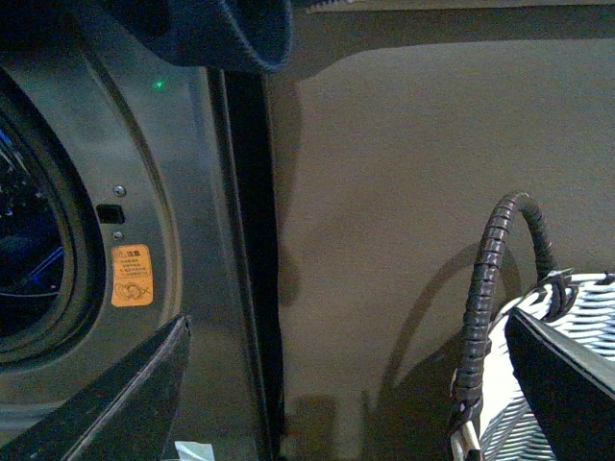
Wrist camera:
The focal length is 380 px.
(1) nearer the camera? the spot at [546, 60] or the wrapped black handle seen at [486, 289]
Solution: wrapped black handle seen at [486, 289]
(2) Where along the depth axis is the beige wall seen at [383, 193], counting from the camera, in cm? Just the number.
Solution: 26.6
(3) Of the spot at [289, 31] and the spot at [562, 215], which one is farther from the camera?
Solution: spot at [562, 215]
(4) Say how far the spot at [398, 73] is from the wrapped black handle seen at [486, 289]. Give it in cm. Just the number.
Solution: 13.8
